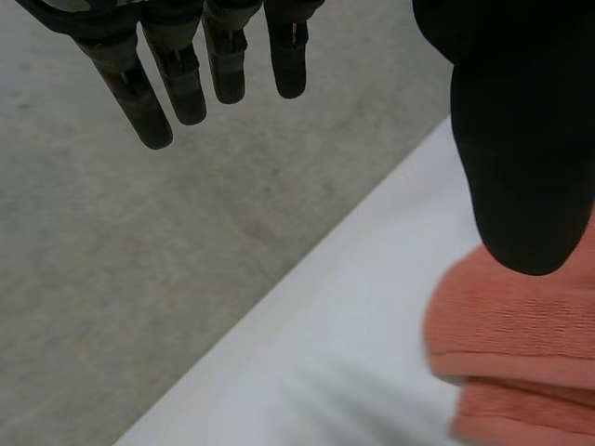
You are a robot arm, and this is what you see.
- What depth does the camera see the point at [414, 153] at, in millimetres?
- 852 mm
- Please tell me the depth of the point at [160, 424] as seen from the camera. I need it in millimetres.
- 524 mm
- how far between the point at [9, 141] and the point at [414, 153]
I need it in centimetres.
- 76.9 cm
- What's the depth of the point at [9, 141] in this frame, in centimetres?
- 54.1 cm
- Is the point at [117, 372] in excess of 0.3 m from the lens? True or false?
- true
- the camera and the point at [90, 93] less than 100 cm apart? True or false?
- true
